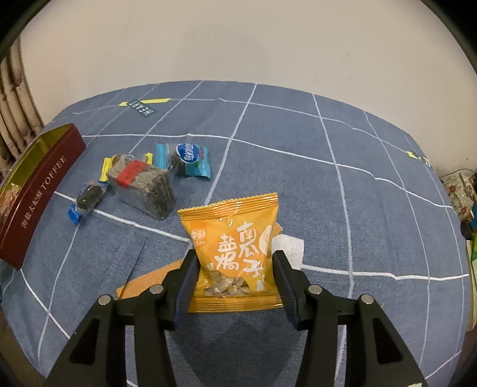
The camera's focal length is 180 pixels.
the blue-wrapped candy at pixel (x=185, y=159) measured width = 1.3 inches
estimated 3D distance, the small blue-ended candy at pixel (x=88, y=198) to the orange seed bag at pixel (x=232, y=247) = 5.9 inches
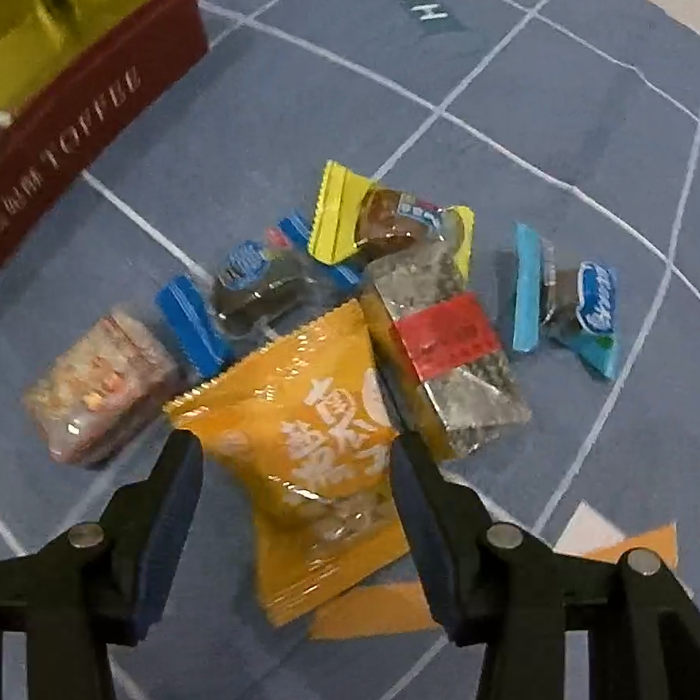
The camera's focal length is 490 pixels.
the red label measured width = 0.7 inches
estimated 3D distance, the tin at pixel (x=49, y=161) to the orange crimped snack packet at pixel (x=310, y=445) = 6.3 inches
